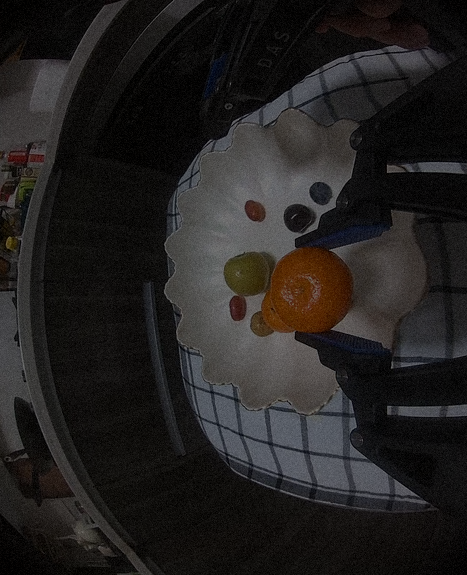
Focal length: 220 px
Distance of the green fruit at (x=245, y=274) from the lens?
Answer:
21.5 cm.
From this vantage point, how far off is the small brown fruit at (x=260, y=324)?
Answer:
22.9 cm.
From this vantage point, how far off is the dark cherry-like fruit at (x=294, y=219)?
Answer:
19.7 cm.
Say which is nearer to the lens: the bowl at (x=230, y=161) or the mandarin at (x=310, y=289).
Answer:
The mandarin.
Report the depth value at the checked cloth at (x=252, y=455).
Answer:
26.6 cm.
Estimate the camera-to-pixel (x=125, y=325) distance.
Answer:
55.1 cm.
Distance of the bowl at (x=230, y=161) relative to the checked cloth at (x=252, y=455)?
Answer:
40.4 cm.
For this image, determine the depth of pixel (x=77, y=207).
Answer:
47.5 cm.
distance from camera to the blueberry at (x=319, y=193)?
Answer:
18.6 cm.
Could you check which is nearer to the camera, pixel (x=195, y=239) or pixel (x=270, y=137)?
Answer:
Pixel (x=270, y=137).
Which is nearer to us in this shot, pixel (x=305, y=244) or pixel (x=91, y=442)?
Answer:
Pixel (x=305, y=244).
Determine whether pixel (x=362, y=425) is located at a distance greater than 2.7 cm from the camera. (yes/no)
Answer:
Yes.
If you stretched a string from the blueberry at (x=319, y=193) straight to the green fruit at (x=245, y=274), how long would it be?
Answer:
10.7 cm.
